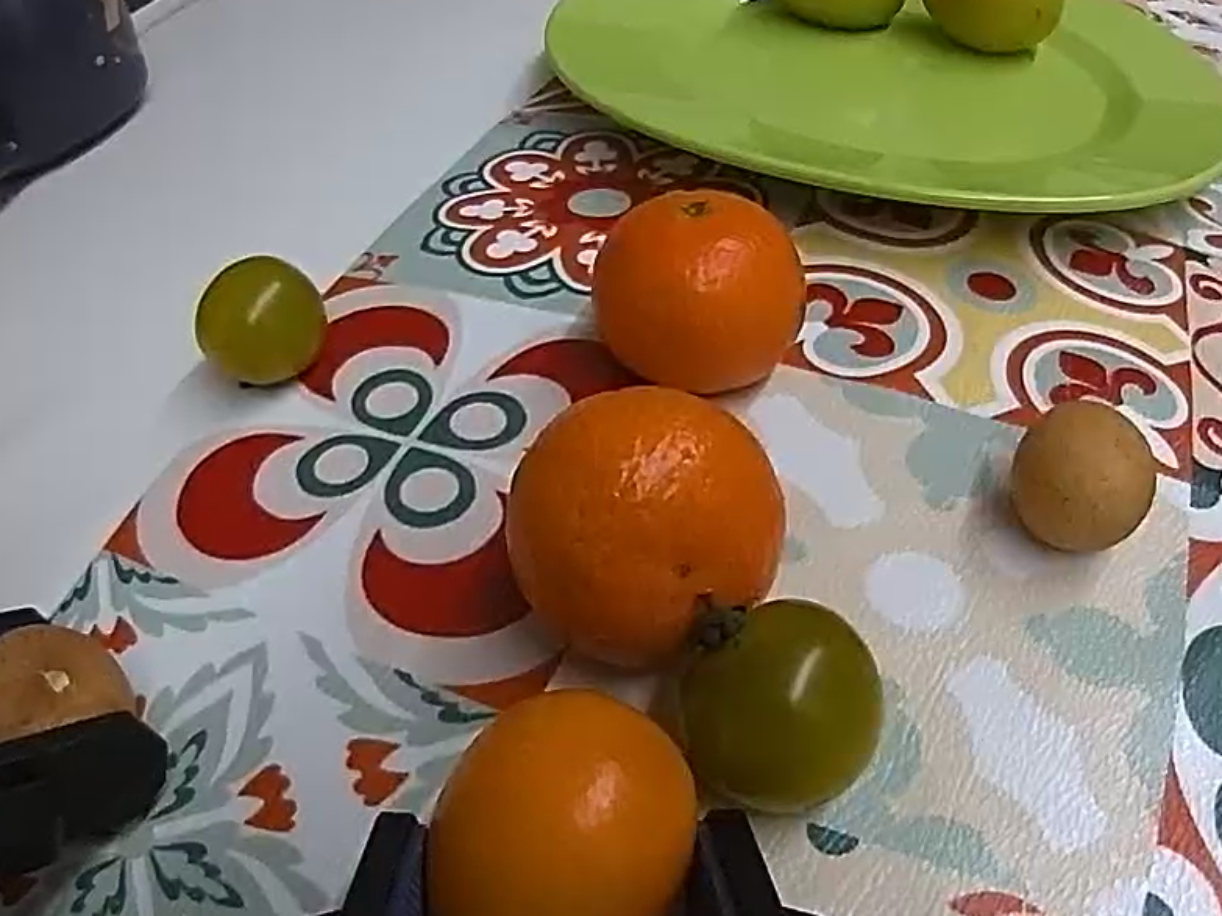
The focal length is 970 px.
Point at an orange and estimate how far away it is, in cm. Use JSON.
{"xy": [557, 854], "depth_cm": 10.2}
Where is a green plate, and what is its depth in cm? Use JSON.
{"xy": [1094, 120], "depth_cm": 22.9}
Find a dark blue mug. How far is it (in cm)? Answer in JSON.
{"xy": [19, 64], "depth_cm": 26.6}
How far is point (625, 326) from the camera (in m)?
0.170
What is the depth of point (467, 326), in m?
0.205
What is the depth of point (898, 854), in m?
0.125
